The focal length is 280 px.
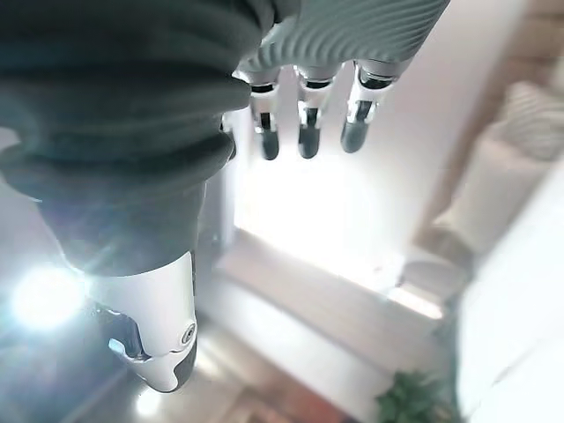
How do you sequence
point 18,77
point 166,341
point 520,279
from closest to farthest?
point 18,77 → point 166,341 → point 520,279

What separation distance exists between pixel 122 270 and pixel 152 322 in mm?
48

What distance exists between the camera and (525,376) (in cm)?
71.8

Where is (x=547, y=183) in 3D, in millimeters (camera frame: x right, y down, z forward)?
(993, -148, 983)

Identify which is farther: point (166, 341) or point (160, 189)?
point (166, 341)

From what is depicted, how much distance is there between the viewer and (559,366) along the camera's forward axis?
2.040ft

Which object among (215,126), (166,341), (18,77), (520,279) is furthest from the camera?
(520,279)

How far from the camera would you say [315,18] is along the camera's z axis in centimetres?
7.5

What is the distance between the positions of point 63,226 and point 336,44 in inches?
3.62

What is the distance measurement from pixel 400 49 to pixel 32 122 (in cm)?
10.0

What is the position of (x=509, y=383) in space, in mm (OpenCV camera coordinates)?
(673, 444, 770)

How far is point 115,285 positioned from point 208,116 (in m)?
0.07

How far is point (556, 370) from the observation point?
2.050 feet

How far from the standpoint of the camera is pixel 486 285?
1.15 meters

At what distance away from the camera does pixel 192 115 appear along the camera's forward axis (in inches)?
2.34

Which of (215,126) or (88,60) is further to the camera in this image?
(215,126)

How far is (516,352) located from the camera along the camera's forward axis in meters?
0.79

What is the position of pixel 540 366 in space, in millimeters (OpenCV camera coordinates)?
(677, 352, 681)

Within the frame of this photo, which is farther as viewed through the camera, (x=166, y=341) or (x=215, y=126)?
(x=166, y=341)

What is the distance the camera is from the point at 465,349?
1.10 meters

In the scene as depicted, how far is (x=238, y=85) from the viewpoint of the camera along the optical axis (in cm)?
6.7

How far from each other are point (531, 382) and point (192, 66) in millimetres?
1025
